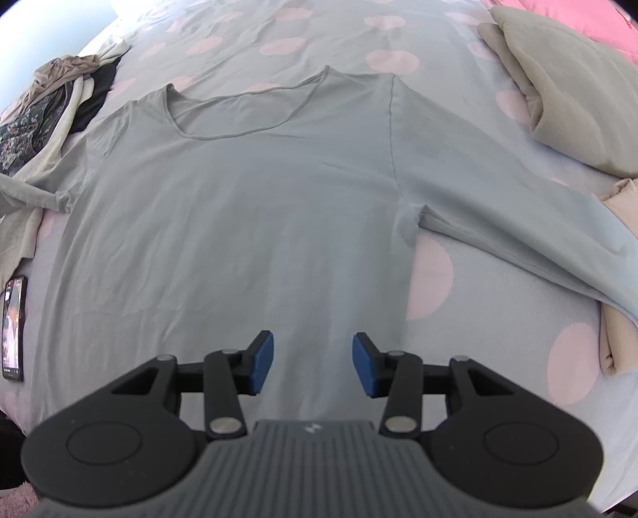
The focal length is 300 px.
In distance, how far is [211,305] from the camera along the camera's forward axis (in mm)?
225

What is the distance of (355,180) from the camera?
0.247 metres

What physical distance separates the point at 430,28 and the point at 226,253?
1.556 ft

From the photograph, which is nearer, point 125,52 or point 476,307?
point 476,307

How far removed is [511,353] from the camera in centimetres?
19.0

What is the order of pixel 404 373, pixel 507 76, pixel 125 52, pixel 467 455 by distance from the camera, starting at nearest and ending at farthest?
pixel 467 455
pixel 404 373
pixel 507 76
pixel 125 52

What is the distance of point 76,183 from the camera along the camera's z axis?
298mm

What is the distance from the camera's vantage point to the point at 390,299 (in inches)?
8.40

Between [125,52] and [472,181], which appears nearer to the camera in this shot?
[472,181]

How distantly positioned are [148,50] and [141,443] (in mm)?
768

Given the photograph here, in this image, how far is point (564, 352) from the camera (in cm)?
18.2

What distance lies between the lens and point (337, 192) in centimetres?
24.5

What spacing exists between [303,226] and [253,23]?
1.537ft

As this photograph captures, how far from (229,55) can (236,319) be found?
414mm

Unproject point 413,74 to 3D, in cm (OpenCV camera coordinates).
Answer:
(11.4, -24.7, 29.8)

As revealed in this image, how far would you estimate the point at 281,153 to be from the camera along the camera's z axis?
268mm

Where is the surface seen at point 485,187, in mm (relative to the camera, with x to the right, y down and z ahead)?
(144, -75, 226)

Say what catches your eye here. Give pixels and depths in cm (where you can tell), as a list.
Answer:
- pale grey long-sleeved shirt [247,207]: 25.1 cm
- phone [13,327]
- bedsheet [434,279]: 21.6 cm
